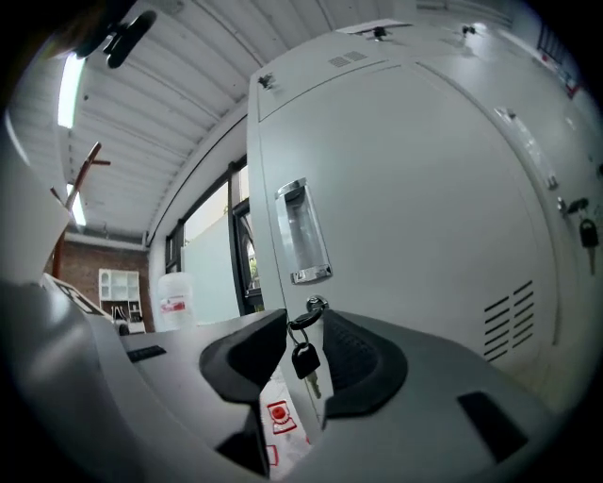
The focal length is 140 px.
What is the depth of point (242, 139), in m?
1.285
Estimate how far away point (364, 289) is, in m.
0.107
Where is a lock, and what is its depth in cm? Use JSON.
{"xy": [316, 304], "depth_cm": 12.1}
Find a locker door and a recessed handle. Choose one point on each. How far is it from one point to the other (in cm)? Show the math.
Locker door: pixel (424, 218), depth ~ 9.1 cm
Recessed handle: pixel (304, 231), depth ~ 13.7 cm
Gap across the image ~ 9.3 cm
Depth gap = 13.7 - 9.1 = 4.6 cm
Total distance = sqrt(gap across the image**2 + depth gap**2) = sqrt(9.3**2 + 4.6**2) = 10.4 cm
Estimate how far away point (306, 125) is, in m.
0.159
